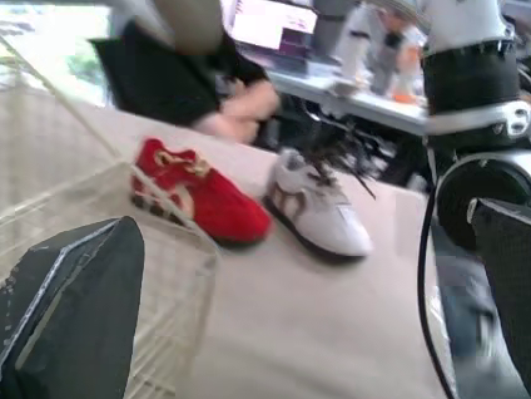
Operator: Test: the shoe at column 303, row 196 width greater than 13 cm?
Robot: no
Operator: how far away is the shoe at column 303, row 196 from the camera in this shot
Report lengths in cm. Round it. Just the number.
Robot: 51
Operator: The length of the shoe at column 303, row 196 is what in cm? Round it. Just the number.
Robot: 14
